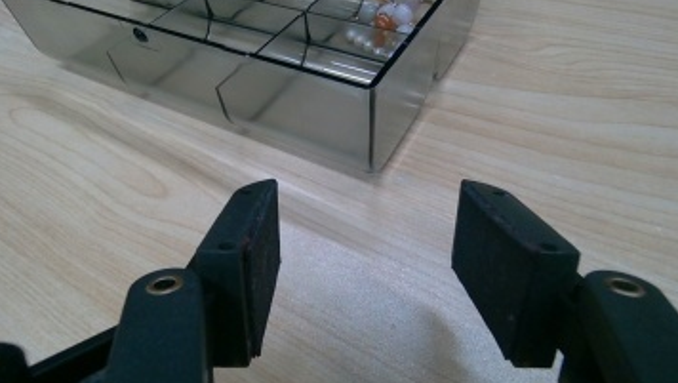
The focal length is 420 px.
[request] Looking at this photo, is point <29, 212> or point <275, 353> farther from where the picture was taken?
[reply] Point <29, 212>
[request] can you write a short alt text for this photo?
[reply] a black two-fingered gripper faces a clear smoky divided tray on a light wood-grain surface.
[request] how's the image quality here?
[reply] a bit soft and grainy
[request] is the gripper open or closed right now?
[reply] it's open
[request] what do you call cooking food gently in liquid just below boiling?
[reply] simmering
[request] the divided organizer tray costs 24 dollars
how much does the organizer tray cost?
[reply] 24 dollars
